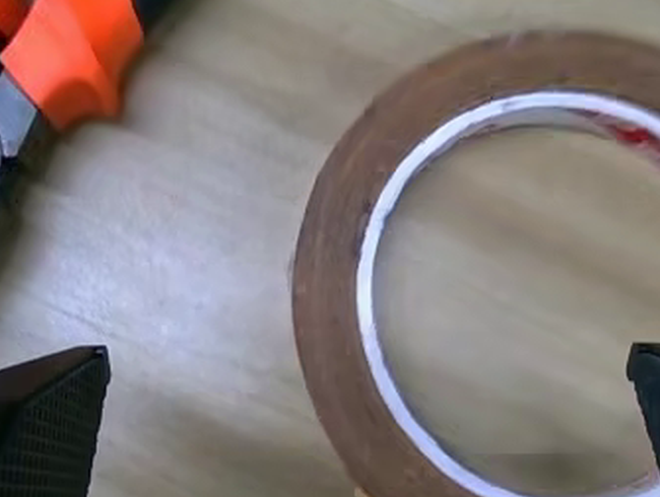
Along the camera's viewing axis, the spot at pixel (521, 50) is 16.0 centimetres out.
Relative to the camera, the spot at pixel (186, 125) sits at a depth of 15.4 centimetres.
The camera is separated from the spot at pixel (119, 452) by 14.4 centimetres.
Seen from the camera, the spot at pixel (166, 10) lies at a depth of 15.5 centimetres.
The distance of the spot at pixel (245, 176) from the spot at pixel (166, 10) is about 3.7 centimetres.
